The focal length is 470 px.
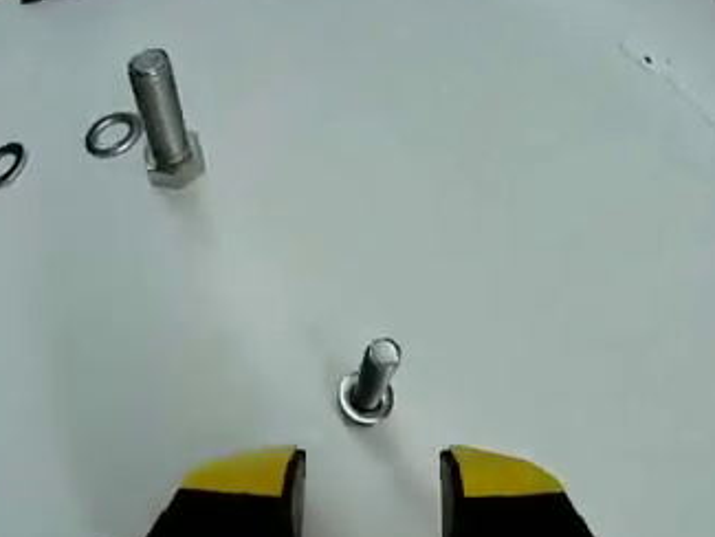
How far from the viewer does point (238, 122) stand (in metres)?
0.246

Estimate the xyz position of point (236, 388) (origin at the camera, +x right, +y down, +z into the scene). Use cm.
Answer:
(-4.7, 4.7, 17.3)

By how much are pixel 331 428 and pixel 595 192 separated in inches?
7.68

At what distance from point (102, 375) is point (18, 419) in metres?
0.048

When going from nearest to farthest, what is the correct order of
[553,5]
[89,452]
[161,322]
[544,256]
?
[89,452] → [161,322] → [544,256] → [553,5]

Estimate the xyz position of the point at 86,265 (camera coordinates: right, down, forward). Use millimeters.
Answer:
(-128, 0, 194)

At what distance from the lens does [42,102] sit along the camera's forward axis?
0.250 metres

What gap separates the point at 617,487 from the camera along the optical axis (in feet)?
0.526

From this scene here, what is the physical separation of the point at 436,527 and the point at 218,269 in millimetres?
140

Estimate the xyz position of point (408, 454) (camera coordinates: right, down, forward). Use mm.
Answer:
(19, 71, 166)

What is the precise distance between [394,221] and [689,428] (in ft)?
0.596

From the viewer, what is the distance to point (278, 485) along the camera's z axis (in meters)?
0.094

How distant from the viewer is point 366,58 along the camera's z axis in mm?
285

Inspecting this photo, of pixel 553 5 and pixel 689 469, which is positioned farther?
pixel 553 5

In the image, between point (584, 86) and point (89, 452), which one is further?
point (584, 86)

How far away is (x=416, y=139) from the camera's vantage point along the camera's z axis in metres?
0.249

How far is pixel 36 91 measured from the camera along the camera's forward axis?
0.838ft

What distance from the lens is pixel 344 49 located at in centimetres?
28.9

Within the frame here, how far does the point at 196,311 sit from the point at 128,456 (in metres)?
0.068

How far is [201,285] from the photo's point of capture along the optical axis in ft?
0.638

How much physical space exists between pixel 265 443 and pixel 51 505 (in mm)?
95

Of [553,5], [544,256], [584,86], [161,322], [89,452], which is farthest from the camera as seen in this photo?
[553,5]

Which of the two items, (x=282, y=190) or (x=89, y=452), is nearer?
(x=89, y=452)
